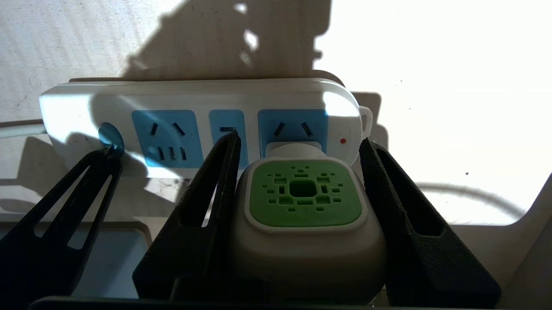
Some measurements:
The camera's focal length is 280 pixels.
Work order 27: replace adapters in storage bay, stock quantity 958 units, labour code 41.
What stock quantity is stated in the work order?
958 units
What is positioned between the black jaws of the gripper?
A white object with rounded corners and a green panel on its face is between the jaws.
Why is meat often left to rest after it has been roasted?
Resting allows the juices to redistribute, so that the meat stays moist when it is carved.
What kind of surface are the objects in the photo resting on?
The objects are on a pale, light-coloured surface with patches of bright light and shadow.
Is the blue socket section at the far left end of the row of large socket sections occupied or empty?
Its slots are visible and empty, with nothing plugged into them.
How far is point (x=358, y=26) from me, looking through this camera? Measure in cm.
17.2
Would the small red light located at (x=342, y=141) be farther from the viewpoint than point (x=290, y=53)? Reply YES or NO.
NO.
Is it point (x=515, y=69) or the power strip located at (x=194, y=96) that's closer to the camera?
power strip located at (x=194, y=96)
